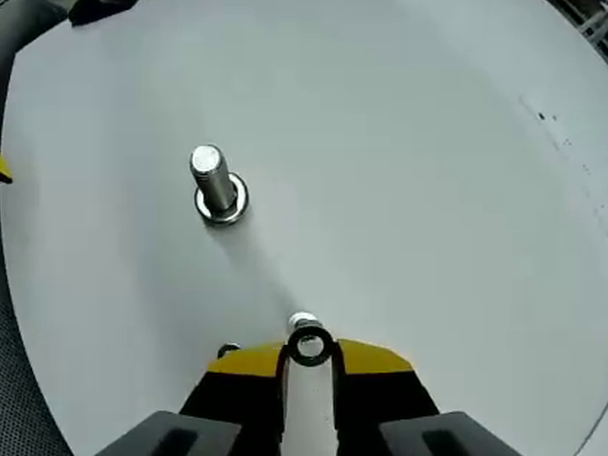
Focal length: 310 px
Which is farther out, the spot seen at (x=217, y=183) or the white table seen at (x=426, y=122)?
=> It's the white table.
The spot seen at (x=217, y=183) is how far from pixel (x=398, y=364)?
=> 127 millimetres
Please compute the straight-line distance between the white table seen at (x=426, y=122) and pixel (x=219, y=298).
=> The distance is about 228 millimetres.
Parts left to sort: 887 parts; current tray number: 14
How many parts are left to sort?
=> 887 parts
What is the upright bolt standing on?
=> The white table
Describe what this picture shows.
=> A gripper with black and yellow fingers holds a small dark ring over a pale surface where a metal bolt stands upright.
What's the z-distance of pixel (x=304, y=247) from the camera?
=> It's about 209 millimetres away.
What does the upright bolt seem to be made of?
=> Shiny metal
